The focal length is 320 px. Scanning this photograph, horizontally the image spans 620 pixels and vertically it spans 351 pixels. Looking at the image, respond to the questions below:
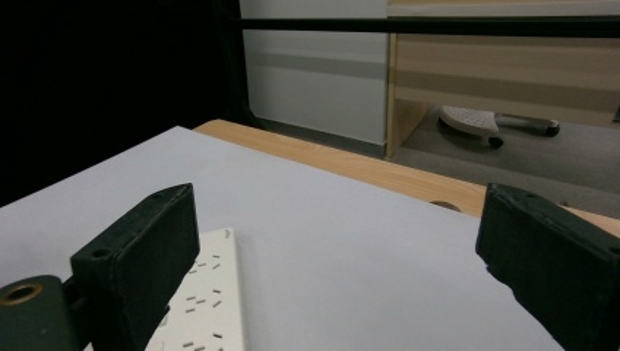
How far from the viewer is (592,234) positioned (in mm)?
67

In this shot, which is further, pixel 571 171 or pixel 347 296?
pixel 571 171

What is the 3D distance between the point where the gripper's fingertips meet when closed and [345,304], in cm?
21.5

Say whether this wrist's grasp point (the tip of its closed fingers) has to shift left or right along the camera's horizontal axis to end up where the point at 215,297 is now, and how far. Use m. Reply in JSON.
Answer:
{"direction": "left", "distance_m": 0.093}

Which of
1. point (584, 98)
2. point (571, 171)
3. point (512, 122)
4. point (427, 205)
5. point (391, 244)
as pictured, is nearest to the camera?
point (391, 244)

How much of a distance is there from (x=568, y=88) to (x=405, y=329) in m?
1.297

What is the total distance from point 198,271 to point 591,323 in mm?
304

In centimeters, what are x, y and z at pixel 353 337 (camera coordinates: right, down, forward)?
(3.7, 13.6, 26.7)

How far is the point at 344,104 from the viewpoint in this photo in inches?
65.74

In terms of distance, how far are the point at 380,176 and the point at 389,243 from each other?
0.540 ft

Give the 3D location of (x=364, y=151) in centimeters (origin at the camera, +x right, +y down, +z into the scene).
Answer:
(30.0, -12.9, 173.0)

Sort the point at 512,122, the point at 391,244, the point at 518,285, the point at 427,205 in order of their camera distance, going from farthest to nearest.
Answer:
the point at 512,122
the point at 427,205
the point at 391,244
the point at 518,285

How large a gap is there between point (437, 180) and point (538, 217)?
0.423 m

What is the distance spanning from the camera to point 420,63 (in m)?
1.383

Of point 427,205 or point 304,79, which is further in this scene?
point 304,79

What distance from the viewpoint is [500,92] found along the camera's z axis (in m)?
1.265

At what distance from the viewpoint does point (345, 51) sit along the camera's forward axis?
1.527 meters

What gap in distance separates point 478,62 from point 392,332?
50.98 inches

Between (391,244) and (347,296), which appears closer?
(347,296)

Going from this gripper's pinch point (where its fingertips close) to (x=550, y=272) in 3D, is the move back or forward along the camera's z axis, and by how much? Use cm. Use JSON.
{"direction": "back", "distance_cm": 4.1}

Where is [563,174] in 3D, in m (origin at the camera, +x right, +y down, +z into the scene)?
(1.162, -0.002, 1.442)

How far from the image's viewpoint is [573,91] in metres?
1.135

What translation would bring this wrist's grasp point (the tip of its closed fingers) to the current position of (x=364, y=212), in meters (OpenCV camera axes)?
(0.061, 0.041, 0.288)

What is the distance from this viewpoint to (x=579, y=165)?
4.880ft

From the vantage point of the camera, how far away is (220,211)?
0.428m

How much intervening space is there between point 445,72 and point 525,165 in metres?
0.637

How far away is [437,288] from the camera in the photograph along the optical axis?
0.299 metres
